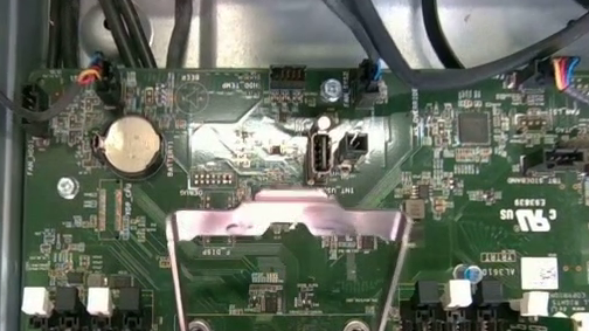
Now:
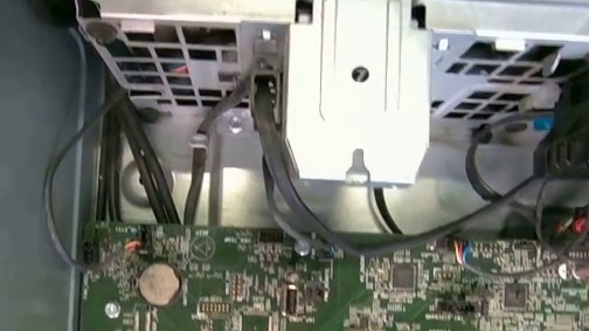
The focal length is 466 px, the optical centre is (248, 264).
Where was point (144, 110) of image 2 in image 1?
out of view
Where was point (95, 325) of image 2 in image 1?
[44, 211]
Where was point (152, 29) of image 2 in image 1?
out of view
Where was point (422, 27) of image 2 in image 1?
out of view
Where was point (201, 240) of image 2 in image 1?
[190, 87]
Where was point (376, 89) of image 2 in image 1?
out of view
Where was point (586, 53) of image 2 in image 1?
out of view
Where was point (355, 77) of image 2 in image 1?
out of view
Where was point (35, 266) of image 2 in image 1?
out of view
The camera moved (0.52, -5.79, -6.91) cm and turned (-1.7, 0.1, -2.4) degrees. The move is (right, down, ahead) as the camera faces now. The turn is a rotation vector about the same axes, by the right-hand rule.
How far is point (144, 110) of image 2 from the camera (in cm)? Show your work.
In image 1: out of view, so can't triangulate
Estimated depth ≈ 24.6 cm
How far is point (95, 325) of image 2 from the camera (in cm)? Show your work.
In image 1: (44, 211)
Lens distortion: small
Without the rotation = (44, 211) rotated by (1.7, -0.1, 2.4) degrees = (45, 188)
Parallax in y = 188 - 325 = -137 px
Pixels from centre = 188 - 264 = -76 px
Depth = (focal length × move down - pixels from centre × move ahead) / parallax = (466 × (-5.79) - (-76) × (-6.91)) / (-137) = (-2698.14 - 525.16) / (-137) = -3223.3 / (-137) = 23.5 cm
